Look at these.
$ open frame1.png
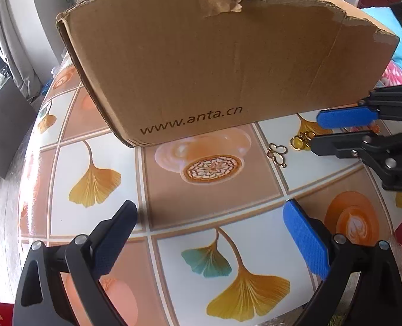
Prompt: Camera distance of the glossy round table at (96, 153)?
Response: ~14.4 centimeters

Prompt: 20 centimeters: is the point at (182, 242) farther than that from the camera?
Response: Nope

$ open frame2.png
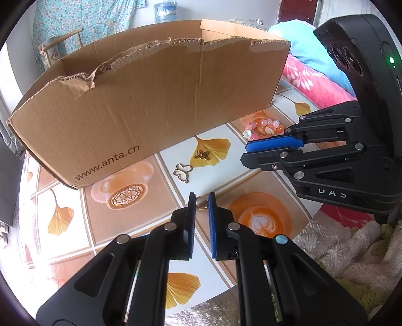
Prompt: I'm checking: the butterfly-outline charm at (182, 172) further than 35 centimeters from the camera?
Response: Nope

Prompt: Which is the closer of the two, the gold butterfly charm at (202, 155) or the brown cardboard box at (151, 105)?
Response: The brown cardboard box

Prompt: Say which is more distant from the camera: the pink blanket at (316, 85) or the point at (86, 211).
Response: The pink blanket at (316, 85)

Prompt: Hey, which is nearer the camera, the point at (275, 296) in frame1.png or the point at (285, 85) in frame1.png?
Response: The point at (275, 296) in frame1.png

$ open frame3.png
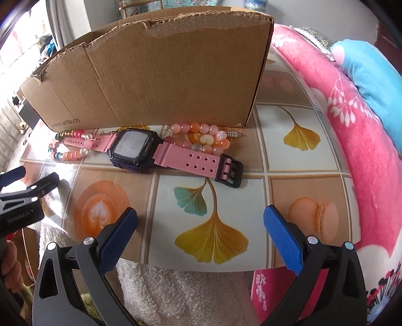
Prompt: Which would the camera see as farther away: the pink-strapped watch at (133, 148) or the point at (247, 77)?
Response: The pink-strapped watch at (133, 148)

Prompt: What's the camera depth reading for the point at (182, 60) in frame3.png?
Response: ~9.3 centimeters

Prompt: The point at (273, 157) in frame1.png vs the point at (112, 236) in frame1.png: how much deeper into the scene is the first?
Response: ~5.5 centimeters

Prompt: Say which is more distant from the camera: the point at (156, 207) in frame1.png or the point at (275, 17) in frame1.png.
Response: The point at (156, 207) in frame1.png

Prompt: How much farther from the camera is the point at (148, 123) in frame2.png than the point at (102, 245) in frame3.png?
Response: 6.6 centimeters

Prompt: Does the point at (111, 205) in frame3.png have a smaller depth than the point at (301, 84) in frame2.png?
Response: Yep

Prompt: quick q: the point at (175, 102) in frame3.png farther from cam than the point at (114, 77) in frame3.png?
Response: Yep

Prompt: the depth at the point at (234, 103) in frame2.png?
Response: ~17.3 centimeters

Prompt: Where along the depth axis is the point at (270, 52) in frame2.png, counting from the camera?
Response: ~13.0 centimeters

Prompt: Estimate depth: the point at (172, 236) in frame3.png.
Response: ~11.0 centimeters

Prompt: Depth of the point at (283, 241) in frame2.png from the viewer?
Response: ~6.3 centimeters

